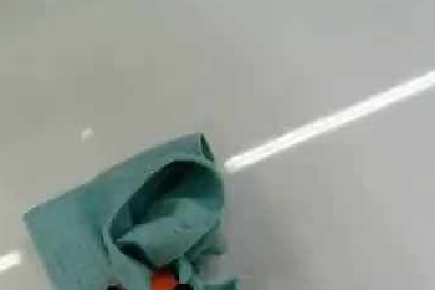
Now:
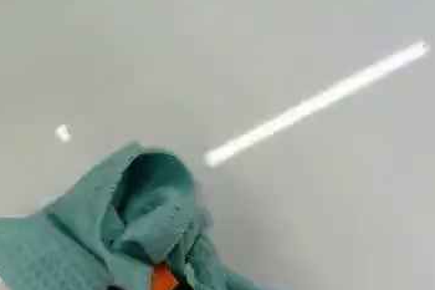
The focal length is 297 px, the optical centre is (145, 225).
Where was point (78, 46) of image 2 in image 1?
[153, 56]
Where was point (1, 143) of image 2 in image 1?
[68, 152]
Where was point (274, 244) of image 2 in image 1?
out of view
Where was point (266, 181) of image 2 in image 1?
[361, 221]
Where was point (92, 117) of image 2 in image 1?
[167, 133]
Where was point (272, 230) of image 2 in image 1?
[367, 277]
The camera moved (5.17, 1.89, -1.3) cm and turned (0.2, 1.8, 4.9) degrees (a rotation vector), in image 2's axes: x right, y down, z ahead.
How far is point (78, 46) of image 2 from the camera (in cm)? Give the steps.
In image 1: (153, 56)
Lens distortion: small
With the camera's turn undone = (153, 56) rotated by (-0.2, -1.8, -4.9) degrees = (129, 58)
Shift in x = 129 - 78 = 51 px
Pixels from centre = 129 - 145 = -16 px
Depth = (focal length * move right - pixels from centre * move ahead) / shift = (297 * 5.17 - (-16) * (-1.3)) / 51 = (1535.49 - 20.8) / 51 = 1514.69 / 51 = 29.7 cm
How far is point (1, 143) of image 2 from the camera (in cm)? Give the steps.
In image 1: (68, 152)
Lens distortion: small
With the camera's turn undone = (68, 152) rotated by (-0.2, -1.8, -4.9) degrees = (52, 160)
Shift in x = 52 - 1 = 51 px
Pixels from centre = 52 - 145 = -93 px
Depth = (focal length * move right - pixels from centre * move ahead) / shift = (297 * 5.17 - (-93) * (-1.3)) / 51 = (1535.49 - 120.9) / 51 = 1414.59 / 51 = 27.7 cm
